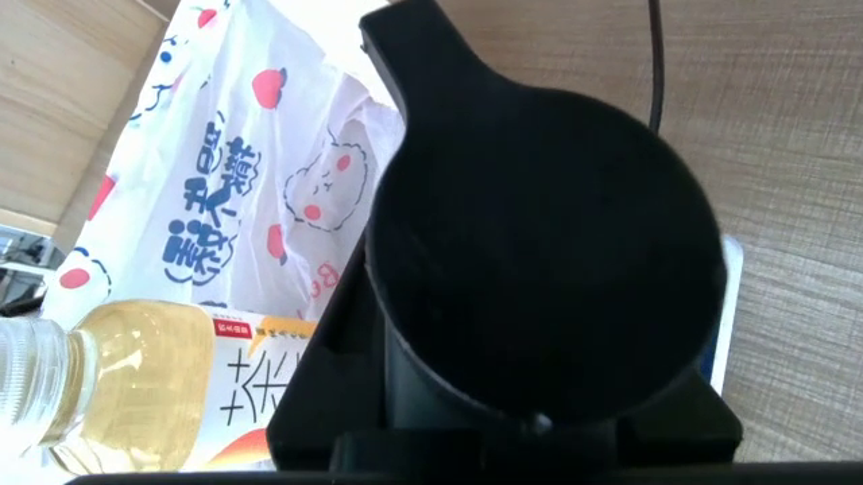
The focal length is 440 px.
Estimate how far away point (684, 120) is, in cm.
22.2
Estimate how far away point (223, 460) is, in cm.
16.5
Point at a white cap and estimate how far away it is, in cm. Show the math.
Position in the image: (34, 344)
Endpoints: (35, 318), (35, 445)
Apparent size = 445 - 318 = 127 px
True size: about 3.7 cm
Distance from the camera = focal length * true size / apparent size = 440 * 3.7 / 127 = 12.8 cm
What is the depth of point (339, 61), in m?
0.293
